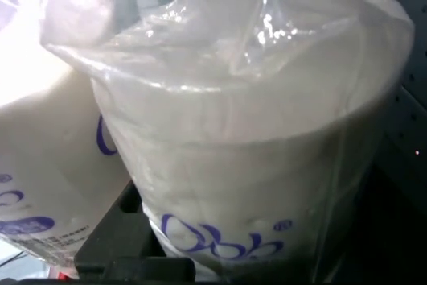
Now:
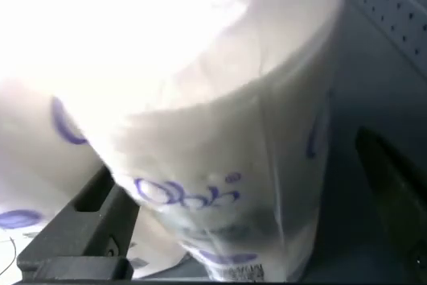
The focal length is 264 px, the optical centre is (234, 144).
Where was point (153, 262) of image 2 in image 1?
hidden
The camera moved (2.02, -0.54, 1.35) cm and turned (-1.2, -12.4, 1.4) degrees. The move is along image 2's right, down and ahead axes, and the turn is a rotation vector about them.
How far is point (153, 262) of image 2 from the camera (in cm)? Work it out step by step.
Match in image 1: hidden, so can't triangulate
Depth by eye ≈ 16.8 cm
